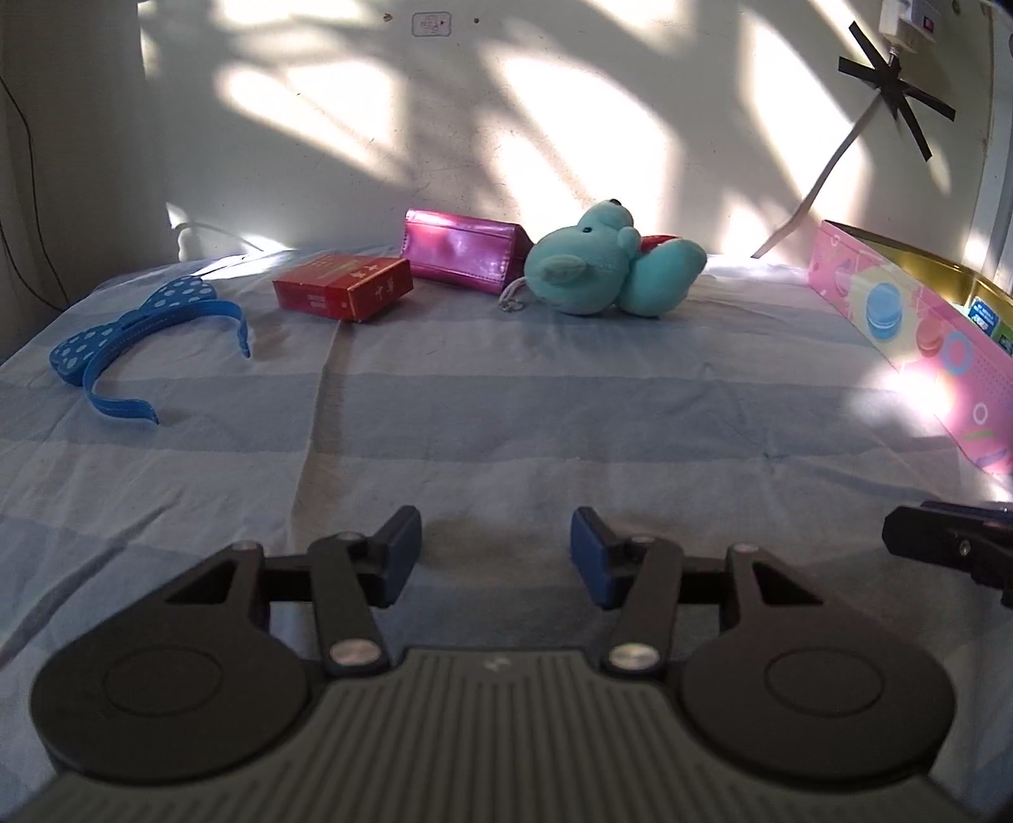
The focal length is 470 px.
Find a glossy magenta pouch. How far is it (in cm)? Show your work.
Position in the image: (465, 247)
Endpoints: (460, 286), (470, 216)
Span in the image = √((470 − 460)² + (286 − 216)²) = 71 px
Real span ≈ 5.1 cm
Depth = focal length × real span ÷ span in the image = 470 × 5.1 ÷ 71 = 33.8 cm
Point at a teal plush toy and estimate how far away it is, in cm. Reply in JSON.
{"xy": [611, 266], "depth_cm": 26.4}
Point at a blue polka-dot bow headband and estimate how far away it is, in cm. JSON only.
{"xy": [136, 333], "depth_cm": 27.9}
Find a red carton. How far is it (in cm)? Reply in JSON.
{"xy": [343, 287], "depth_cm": 27.2}
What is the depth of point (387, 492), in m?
0.179
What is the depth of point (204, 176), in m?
0.378
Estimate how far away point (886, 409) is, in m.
0.219
